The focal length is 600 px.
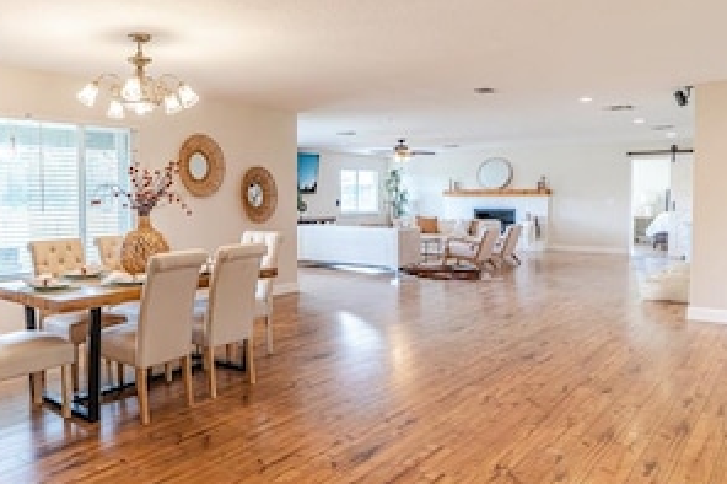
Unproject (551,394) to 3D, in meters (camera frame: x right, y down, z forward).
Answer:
(1.12, 0.97, 4.26)

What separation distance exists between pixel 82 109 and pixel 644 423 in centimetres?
482

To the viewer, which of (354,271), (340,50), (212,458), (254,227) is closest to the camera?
(212,458)

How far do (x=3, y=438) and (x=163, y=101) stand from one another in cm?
227

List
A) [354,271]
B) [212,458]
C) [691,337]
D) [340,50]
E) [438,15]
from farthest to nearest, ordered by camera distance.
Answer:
[354,271] → [691,337] → [340,50] → [438,15] → [212,458]

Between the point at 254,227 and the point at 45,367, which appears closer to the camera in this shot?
the point at 45,367

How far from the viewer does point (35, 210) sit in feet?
15.8

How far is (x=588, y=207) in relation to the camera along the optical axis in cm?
1387

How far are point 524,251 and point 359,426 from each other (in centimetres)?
1096

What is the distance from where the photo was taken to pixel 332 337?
558 cm

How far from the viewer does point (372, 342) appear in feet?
17.9

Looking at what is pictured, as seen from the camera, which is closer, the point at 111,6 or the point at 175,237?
the point at 111,6

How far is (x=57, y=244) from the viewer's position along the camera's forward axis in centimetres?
419

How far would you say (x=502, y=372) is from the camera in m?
4.70

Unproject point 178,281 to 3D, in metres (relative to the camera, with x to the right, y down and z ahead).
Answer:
(-1.08, 0.22, 3.30)

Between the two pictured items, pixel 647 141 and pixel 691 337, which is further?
pixel 647 141

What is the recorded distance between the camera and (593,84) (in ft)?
21.2

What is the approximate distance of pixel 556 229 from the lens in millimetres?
14238

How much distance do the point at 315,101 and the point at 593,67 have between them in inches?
111

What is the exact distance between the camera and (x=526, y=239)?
14.3 metres

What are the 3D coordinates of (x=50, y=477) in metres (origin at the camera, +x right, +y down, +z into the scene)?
(-1.46, 1.09, 2.57)

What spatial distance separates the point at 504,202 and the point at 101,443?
1243 centimetres

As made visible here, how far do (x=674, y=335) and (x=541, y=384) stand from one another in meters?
2.27
